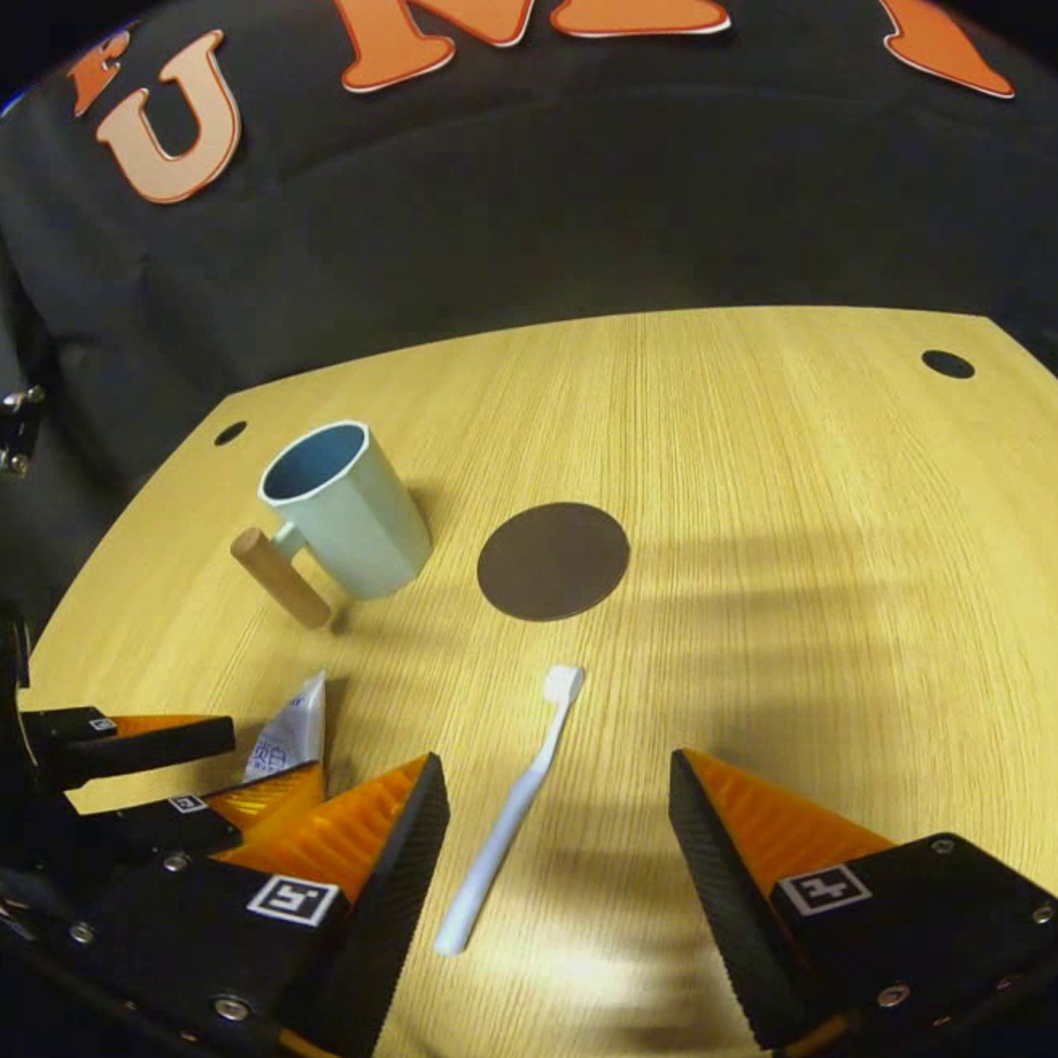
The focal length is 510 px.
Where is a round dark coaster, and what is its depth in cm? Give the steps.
Location: (553, 561)
Endpoints: (478, 581), (628, 543)
Span in the image = √((628 - 478)² + (581 - 543)²) = 155 px
Real span ≈ 9.5 cm
Depth = focal length · real span / span in the image = 510 · 9.5 / 155 = 31.3 cm
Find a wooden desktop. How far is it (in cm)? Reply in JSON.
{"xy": [878, 590], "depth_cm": 24.1}
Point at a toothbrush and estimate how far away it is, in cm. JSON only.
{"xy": [511, 815], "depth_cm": 20.6}
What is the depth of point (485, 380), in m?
0.49
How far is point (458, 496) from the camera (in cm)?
37.5
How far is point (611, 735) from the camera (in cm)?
22.9
